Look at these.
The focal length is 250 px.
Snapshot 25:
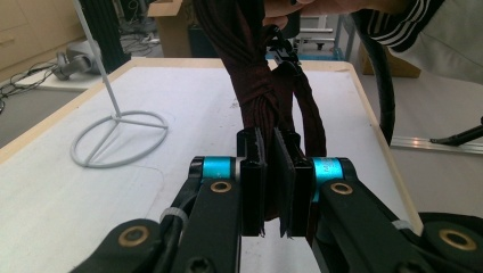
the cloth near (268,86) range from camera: 0.100 metres
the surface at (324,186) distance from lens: 0.066 metres
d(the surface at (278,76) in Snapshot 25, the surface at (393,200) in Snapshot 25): 0.222 metres
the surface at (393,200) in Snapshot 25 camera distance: 0.259 metres
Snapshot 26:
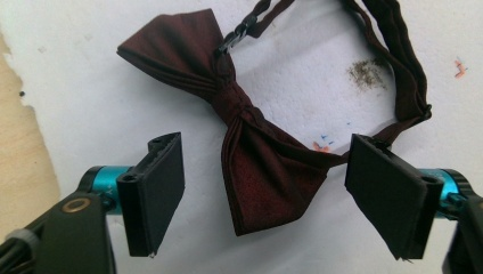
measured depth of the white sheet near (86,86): 0.139 metres
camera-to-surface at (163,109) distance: 0.137 metres
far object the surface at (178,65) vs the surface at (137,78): the surface at (137,78)
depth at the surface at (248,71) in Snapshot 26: 0.142 metres
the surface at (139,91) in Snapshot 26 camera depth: 0.139 metres
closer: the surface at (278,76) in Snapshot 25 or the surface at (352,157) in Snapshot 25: the surface at (278,76) in Snapshot 25
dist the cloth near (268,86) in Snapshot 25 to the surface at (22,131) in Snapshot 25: 1.992 metres
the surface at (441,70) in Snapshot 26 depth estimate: 0.145 metres
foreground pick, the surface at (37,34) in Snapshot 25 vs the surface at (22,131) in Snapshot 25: the surface at (22,131) in Snapshot 25
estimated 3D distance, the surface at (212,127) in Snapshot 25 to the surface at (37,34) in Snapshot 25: 2.974 metres
